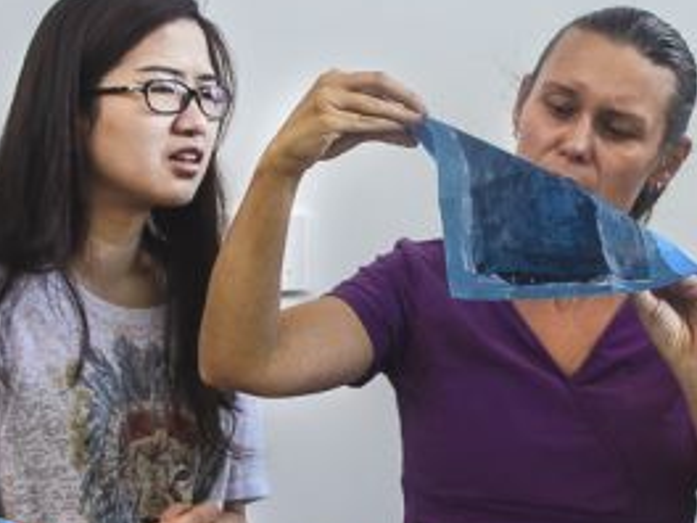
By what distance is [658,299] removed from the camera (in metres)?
1.60

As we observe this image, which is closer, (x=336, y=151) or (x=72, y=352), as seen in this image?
(x=336, y=151)

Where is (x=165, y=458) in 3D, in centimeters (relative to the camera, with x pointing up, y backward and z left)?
(-22, -188, 21)

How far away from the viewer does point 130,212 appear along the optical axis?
1964mm

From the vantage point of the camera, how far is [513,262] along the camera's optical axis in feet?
4.97

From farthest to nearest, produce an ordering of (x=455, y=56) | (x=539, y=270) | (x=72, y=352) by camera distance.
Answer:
(x=455, y=56)
(x=72, y=352)
(x=539, y=270)

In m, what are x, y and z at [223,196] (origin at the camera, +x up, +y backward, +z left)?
(0.08, -2.10, 0.16)

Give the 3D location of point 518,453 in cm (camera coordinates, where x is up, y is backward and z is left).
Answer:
(-20, -167, -17)

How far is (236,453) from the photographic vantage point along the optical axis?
77.1 inches

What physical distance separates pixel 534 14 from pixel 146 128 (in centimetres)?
143

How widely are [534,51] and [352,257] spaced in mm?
533

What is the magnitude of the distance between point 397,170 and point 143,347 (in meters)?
1.39

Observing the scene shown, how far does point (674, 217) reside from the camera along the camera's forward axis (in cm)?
316

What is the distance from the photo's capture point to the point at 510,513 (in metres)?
1.67

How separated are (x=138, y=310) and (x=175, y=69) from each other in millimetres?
282

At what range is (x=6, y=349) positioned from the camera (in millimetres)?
1811

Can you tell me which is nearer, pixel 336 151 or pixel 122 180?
pixel 336 151

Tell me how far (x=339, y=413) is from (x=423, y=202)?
45cm

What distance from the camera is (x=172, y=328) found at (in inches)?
76.5

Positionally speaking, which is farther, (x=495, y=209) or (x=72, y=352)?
(x=72, y=352)

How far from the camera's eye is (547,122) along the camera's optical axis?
5.67 feet

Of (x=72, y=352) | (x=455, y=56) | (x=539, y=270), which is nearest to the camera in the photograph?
(x=539, y=270)

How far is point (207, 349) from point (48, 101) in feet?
1.40
